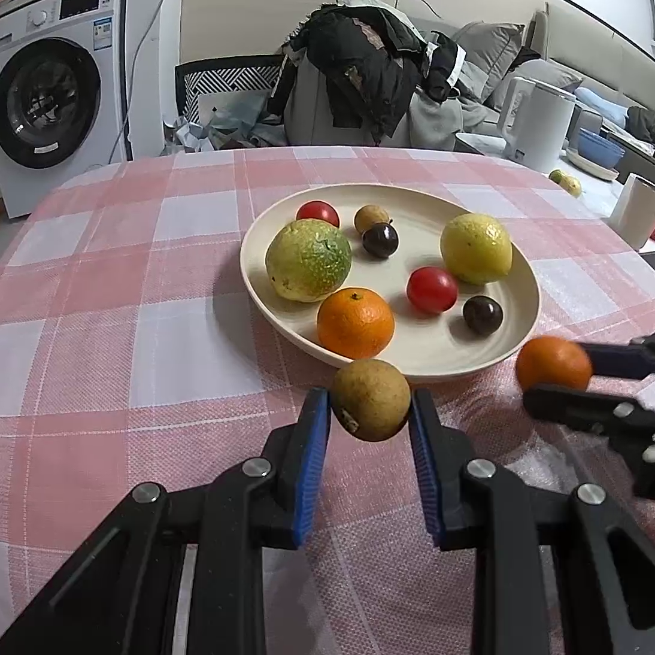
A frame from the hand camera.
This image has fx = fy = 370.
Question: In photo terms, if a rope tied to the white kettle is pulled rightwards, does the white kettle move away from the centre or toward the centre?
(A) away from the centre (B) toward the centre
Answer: A

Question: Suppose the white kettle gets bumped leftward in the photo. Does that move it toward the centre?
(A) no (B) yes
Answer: B

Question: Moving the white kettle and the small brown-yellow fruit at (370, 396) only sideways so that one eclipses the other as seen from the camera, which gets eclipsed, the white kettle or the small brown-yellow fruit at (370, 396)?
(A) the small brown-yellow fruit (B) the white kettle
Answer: B

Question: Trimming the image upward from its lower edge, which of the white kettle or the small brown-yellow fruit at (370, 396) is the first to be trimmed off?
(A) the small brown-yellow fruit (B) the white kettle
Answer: A

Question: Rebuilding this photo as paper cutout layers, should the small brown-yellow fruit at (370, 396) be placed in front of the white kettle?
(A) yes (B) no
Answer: A

